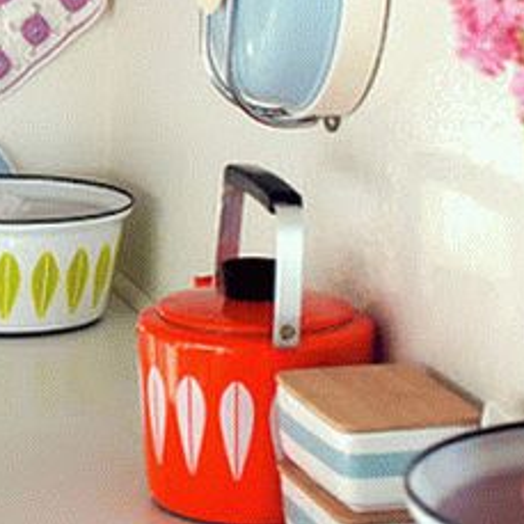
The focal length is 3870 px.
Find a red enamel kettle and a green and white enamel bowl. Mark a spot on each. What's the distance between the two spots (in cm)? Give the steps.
Red enamel kettle: at (234, 362), depth: about 278.8 cm
Green and white enamel bowl: at (3, 250), depth: about 338.6 cm
Gap in the image plane: about 24.0 cm
Depth gap = 338.6 - 278.8 = 59.8 cm
Total distance = sqrt(gap in the image plane^2 + depth gap^2) = sqrt(24.0^2 + 59.8^2) = 64.4 cm
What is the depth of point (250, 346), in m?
2.795
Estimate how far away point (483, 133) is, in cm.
275.4
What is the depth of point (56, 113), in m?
3.714
